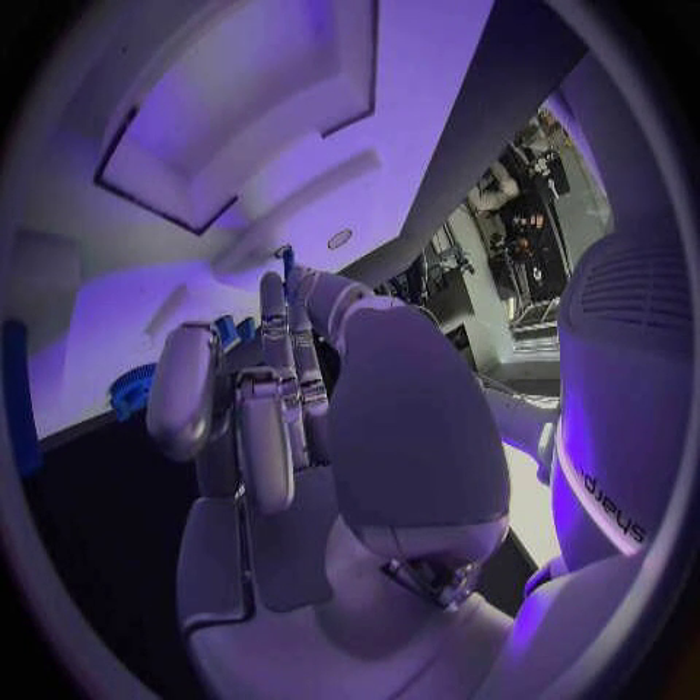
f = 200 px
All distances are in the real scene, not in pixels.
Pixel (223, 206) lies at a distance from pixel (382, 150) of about 8.8 centimetres.
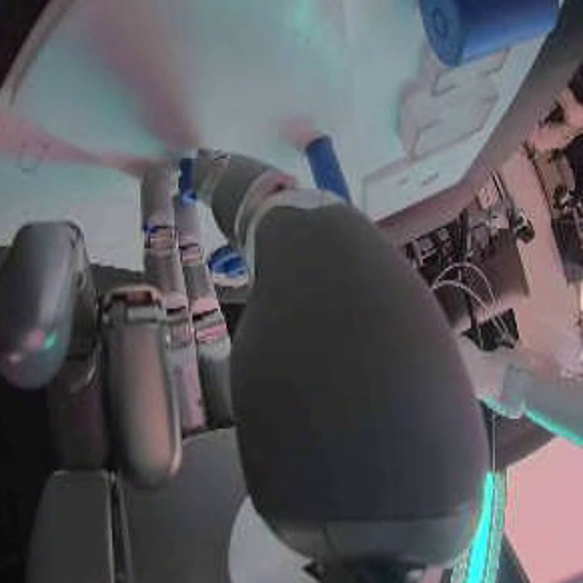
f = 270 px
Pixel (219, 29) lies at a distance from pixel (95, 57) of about 4.2 centimetres.
